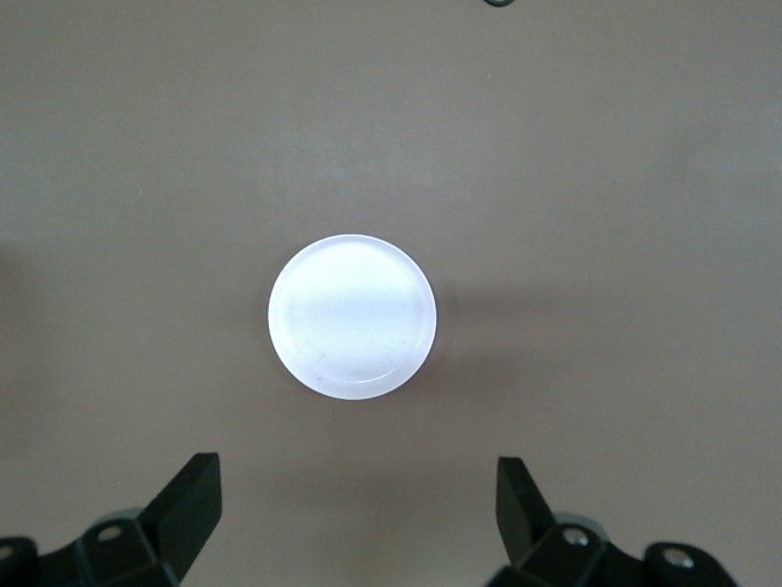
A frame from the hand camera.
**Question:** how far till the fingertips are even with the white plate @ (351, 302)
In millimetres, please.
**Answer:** 374 millimetres.

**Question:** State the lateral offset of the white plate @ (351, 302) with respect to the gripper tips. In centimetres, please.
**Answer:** 3.4 centimetres left.

